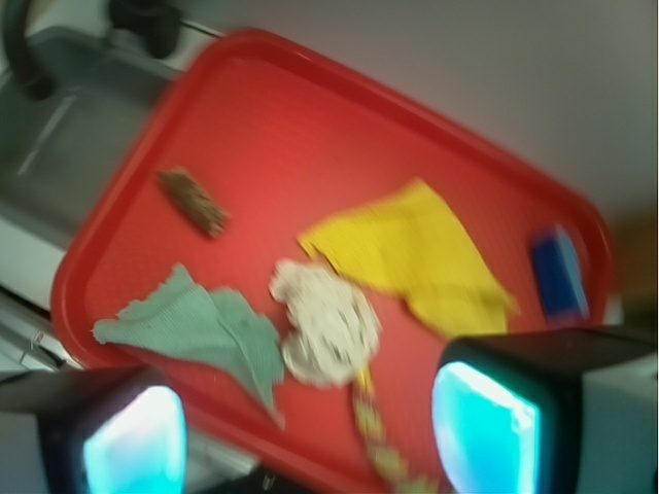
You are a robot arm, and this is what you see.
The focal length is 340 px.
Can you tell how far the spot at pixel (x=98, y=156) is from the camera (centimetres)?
26.3 cm
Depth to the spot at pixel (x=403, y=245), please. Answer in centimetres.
26.2 cm
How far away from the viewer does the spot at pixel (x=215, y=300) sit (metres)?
0.237 m
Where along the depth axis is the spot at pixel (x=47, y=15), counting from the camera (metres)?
0.270 m
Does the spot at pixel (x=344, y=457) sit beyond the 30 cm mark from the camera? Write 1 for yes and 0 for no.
0
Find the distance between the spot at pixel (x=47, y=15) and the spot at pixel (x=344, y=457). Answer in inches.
17.6 in
